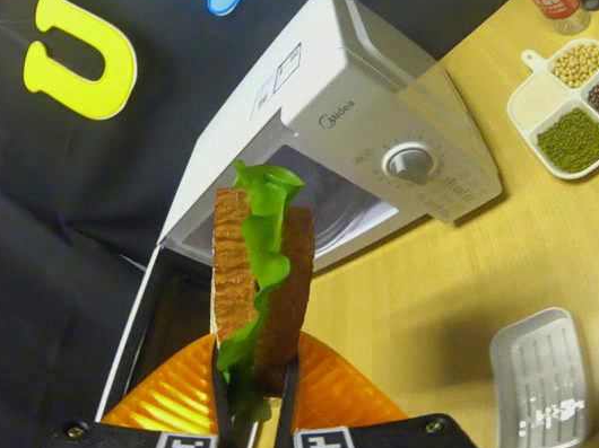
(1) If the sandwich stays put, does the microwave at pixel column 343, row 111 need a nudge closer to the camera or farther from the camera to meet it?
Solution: closer
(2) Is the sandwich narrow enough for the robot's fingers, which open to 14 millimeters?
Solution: no
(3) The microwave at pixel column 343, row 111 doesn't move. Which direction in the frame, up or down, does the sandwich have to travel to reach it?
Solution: up
